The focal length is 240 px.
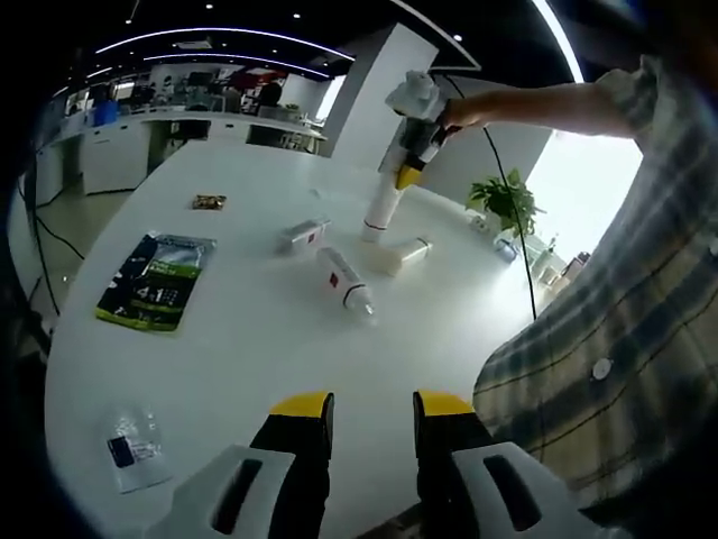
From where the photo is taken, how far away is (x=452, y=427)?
0.243ft

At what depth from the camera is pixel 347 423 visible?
0.554 ft

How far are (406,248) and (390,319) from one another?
5.78 inches

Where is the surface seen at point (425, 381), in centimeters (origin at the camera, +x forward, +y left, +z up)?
(23.5, -6.1, -10.4)

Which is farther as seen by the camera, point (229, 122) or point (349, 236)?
point (229, 122)

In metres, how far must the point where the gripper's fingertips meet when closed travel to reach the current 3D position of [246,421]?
0.103

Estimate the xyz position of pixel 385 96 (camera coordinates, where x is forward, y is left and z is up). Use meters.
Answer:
(2.114, -0.187, 2.188)

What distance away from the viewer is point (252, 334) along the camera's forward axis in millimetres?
199

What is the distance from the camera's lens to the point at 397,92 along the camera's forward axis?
26.3 centimetres

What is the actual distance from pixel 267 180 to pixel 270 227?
24.9 centimetres

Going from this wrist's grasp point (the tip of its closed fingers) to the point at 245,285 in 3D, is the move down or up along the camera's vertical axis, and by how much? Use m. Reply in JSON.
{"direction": "up", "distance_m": 0.049}

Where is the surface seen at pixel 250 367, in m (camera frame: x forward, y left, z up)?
(0.172, 0.099, -0.070)

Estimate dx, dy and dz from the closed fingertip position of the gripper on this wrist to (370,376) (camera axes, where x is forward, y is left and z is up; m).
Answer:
(0.092, -0.004, -0.038)

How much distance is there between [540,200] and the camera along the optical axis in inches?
72.06

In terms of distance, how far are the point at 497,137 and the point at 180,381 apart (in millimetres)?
3072

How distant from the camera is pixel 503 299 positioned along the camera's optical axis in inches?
20.14

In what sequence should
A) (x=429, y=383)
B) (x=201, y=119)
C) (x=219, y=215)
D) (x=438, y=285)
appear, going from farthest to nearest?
(x=201, y=119) → (x=438, y=285) → (x=219, y=215) → (x=429, y=383)

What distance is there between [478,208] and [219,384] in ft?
4.285

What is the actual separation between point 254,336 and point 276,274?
98 mm

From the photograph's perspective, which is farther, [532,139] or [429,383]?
[532,139]

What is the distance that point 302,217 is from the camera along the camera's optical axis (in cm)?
42.0

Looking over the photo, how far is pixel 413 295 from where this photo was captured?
35.8cm

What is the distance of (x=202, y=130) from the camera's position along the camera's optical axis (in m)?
1.844

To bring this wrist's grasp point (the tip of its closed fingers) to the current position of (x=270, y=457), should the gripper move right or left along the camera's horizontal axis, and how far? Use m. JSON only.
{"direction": "left", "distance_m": 0.026}

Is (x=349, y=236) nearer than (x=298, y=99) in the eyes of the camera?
Yes

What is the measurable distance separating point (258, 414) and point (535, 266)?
4.436ft

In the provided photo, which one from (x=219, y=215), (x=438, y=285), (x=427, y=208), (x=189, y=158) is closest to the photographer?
(x=219, y=215)
